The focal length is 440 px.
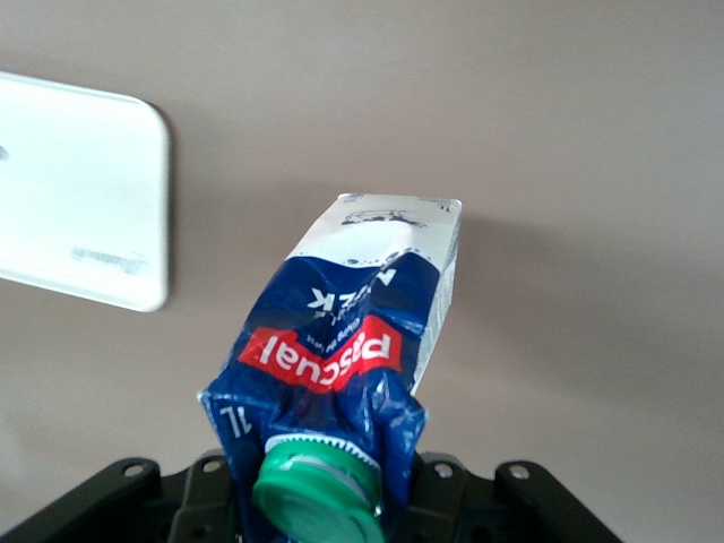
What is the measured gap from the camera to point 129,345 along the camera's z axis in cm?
50.7

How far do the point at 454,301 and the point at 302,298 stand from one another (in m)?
0.29

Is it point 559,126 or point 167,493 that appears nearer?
point 167,493

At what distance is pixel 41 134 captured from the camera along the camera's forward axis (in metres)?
0.44

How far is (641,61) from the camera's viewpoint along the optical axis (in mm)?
330

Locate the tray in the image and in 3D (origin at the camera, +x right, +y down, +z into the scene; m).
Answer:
(80,216), at (-0.302, -0.060, 0.461)

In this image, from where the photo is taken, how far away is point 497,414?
1.473 feet

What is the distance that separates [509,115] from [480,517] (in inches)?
13.06

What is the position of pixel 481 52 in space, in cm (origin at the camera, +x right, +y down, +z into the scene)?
(9.3, -17.6, 34.7)

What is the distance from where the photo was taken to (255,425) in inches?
4.33

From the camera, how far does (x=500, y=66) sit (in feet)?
1.14

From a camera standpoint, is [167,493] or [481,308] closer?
[167,493]

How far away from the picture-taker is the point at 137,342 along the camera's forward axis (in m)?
0.50

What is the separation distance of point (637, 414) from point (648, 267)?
151mm

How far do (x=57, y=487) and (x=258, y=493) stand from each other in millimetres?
699

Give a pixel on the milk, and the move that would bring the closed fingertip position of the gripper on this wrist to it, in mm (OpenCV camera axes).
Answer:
(352,339), offset (7, -41, -38)

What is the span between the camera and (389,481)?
0.355 feet

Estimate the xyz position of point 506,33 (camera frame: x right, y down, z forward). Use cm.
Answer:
(11.1, -18.8, 34.0)
